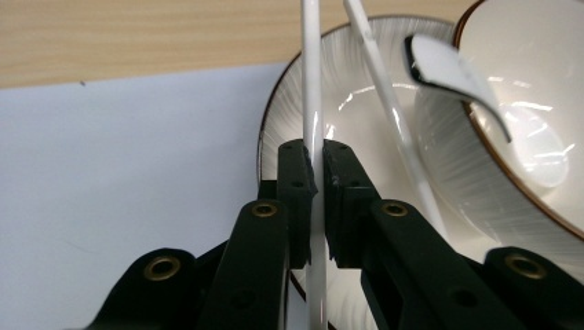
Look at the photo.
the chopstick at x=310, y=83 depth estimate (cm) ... 10.4
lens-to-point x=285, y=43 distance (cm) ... 21.5
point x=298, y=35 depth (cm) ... 22.0
